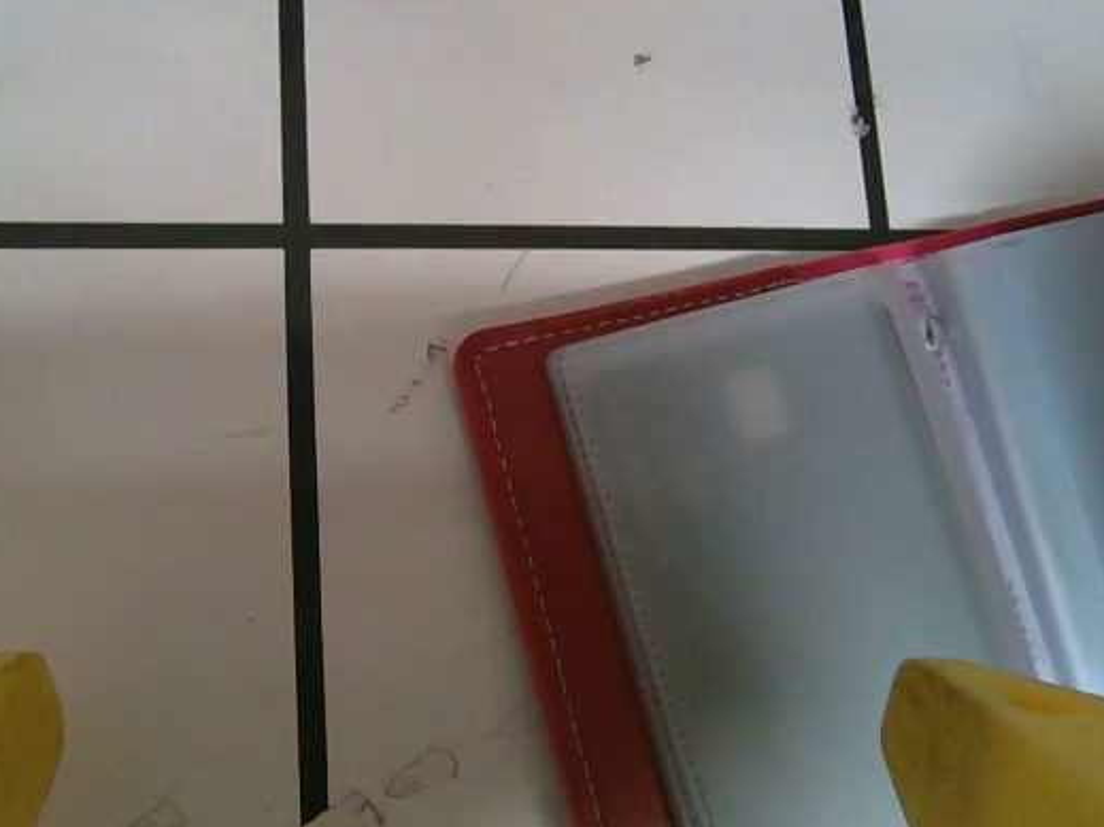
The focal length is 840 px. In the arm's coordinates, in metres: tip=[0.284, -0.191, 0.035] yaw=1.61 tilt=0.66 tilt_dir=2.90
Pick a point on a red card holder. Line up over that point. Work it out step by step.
Red card holder: pixel (556, 577)
Where the gripper would land: (428, 660)
Error right in the picture: about 0.019 m
Error up in the picture: about 0.011 m
Picture right, in the arm's axes = (cos(yaw), sin(yaw)) = (cos(1.61), sin(1.61)) = (-0.039, 0.999)
Picture up, in the arm's axes = (-sin(yaw), cos(yaw)) = (-0.999, -0.039)
Move = error right * picture right + error up * picture up = 0.019 * (-0.039, 0.999) + 0.011 * (-0.999, -0.039) = (-0.012, 0.019) m
Goal = tip + move = (0.284, -0.191) + (-0.012, 0.019) = (0.272, -0.172) m
Length of the move = sqrt((-0.012)^2 + 0.019^2) = 0.022 m
Lined up already (within 0.02 m)? 0.022 >= 0.02, so no
